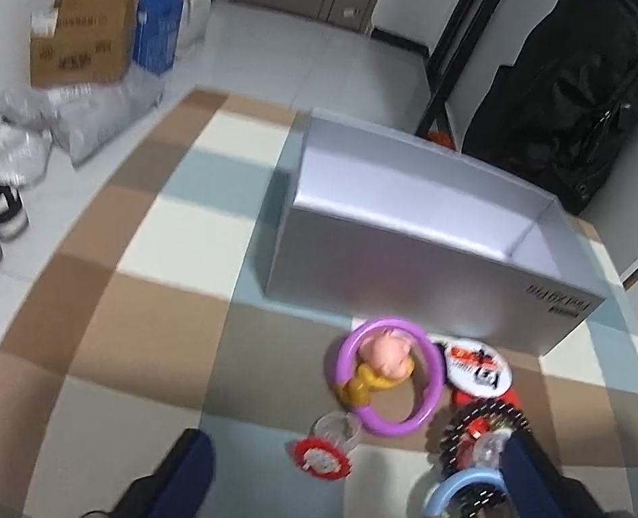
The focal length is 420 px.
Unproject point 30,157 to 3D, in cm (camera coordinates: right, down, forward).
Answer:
(-65.9, -26.3, 77.0)

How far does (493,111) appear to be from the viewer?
0.609 metres

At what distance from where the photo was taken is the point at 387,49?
2148 millimetres

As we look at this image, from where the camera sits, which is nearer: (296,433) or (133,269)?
(296,433)

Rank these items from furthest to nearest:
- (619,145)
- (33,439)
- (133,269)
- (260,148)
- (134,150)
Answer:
(619,145) → (260,148) → (134,150) → (133,269) → (33,439)

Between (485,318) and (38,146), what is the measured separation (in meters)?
0.999

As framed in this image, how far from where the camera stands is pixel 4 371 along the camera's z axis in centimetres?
14.1

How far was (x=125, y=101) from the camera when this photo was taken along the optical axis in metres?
0.928

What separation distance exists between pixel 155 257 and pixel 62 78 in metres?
0.976

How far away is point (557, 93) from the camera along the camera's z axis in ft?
1.494

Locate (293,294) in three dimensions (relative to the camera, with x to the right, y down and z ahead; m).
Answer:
(-0.013, 0.017, 0.204)

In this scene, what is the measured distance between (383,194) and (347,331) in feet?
0.343

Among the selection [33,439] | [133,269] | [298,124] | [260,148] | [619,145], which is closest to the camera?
[33,439]

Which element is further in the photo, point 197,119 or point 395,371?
point 197,119

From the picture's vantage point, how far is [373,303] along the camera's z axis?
206 millimetres

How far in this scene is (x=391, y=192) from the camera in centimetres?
26.9

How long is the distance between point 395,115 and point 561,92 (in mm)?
1065

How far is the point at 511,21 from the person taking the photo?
1035 mm

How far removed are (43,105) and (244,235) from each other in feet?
3.056

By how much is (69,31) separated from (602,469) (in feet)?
3.910

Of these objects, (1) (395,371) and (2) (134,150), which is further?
(2) (134,150)

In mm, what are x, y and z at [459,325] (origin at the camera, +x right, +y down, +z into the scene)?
(76, 35, 215)

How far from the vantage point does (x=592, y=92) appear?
0.419m
